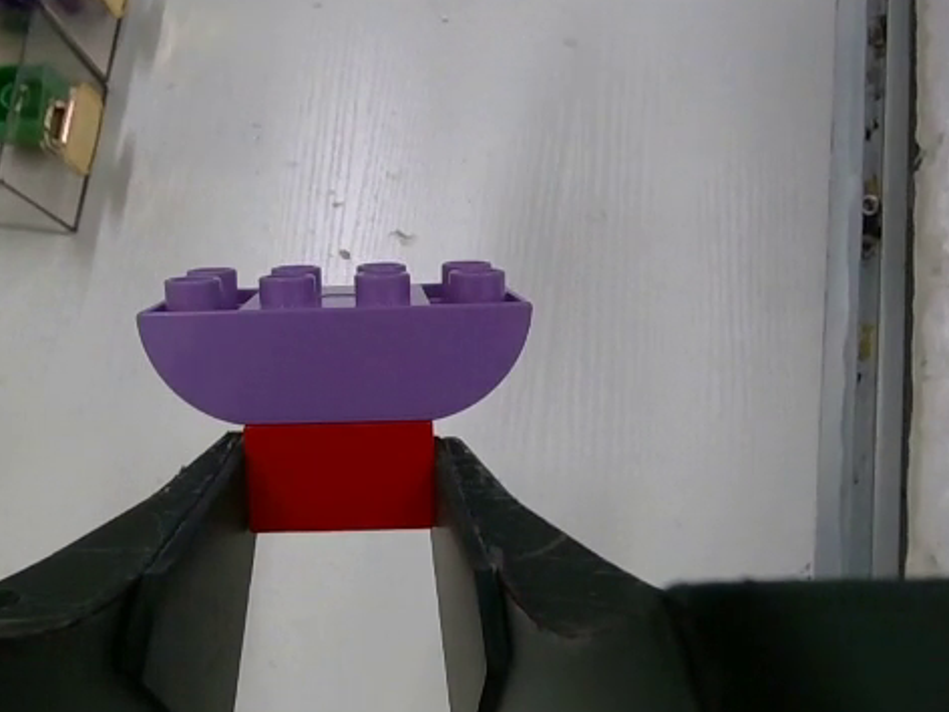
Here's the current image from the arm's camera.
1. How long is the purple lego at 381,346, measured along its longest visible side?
about 6.2 centimetres
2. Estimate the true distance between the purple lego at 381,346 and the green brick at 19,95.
about 26.9 centimetres
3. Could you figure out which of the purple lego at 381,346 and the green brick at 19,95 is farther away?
the green brick
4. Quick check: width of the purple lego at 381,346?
about 2.4 centimetres
